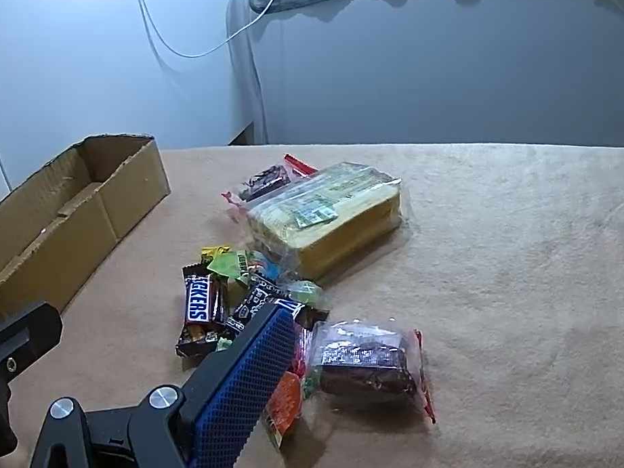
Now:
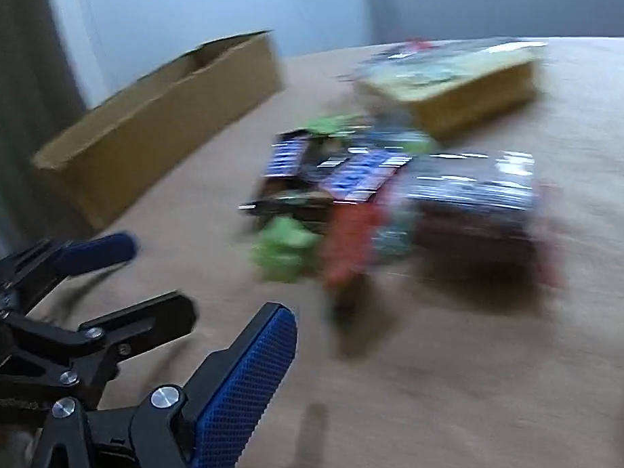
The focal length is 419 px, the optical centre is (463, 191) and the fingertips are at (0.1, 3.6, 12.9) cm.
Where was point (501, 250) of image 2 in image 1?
[385, 395]
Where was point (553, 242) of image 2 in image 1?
[424, 374]
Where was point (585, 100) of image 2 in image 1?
[442, 228]
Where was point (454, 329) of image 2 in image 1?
[363, 446]
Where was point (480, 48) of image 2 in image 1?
[348, 180]
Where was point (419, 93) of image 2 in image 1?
[301, 239]
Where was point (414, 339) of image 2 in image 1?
[337, 456]
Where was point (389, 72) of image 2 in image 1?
[272, 212]
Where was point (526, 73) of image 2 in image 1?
[392, 206]
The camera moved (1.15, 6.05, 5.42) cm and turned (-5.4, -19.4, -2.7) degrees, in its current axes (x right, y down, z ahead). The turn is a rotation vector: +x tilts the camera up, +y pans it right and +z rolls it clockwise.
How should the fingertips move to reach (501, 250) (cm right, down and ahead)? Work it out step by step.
In image 1: (385, 395)
Lens distortion: too large to triangulate
Estimated depth ≈ 13.6 cm
Right of the camera = (x − centre x) × depth ÷ focal length = (501 − 463) × 13.6 ÷ 419 = 1.2 cm
Down from the camera = (y − centre y) × depth ÷ focal length = (250 − 191) × 13.6 ÷ 419 = 1.9 cm
Offset = (right, down, depth) − fingertips = (1.2, 1.9, 13.6) − (0.1, 3.6, 12.9) = (1.1, -1.7, 0.7) cm
Between the fingers? maybe
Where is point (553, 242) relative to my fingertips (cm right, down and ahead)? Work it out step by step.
In image 1: (424, 374)
Lens distortion: too large to triangulate
Estimated depth ≈ 16.6 cm
Right of the camera = (x − centre x) × depth ÷ focal length = (553 − 463) × 16.6 ÷ 419 = 3.6 cm
Down from the camera = (y − centre y) × depth ÷ focal length = (242 − 191) × 16.6 ÷ 419 = 2.0 cm
Offset = (right, down, depth) − fingertips = (3.6, 2.0, 16.6) − (0.1, 3.6, 12.9) = (3.5, -1.6, 3.7) cm
Between the fingers? no
